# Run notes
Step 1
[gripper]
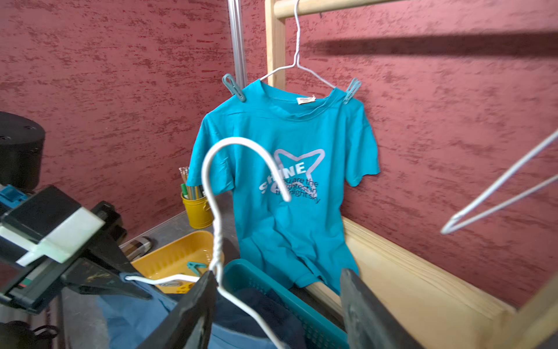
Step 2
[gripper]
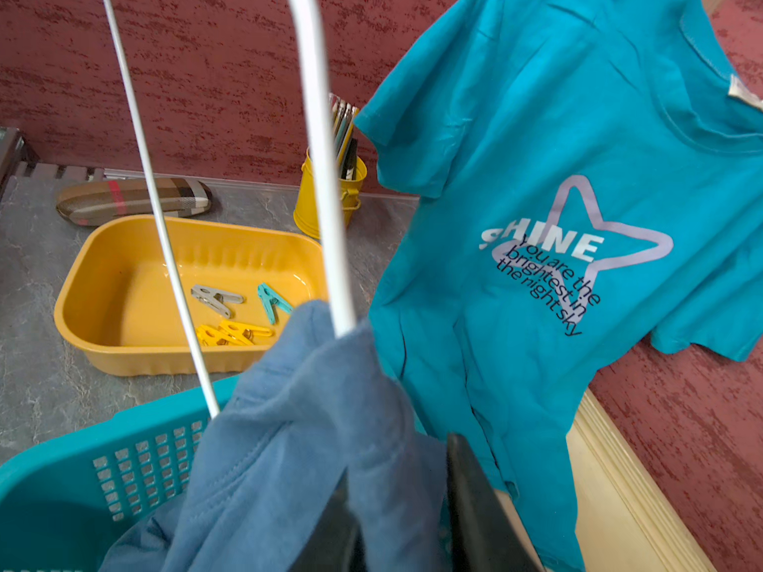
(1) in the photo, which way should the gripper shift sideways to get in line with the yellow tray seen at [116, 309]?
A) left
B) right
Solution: A
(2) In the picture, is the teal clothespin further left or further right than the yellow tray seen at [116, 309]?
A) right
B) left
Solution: A
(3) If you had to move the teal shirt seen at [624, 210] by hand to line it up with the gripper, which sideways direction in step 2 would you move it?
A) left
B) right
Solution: A
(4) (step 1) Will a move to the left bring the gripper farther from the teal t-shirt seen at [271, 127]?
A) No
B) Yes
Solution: A
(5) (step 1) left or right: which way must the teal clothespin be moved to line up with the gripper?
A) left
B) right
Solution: B
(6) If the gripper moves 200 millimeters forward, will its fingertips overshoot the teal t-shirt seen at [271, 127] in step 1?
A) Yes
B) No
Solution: B
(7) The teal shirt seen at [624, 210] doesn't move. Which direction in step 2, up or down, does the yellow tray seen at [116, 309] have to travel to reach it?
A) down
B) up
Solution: B
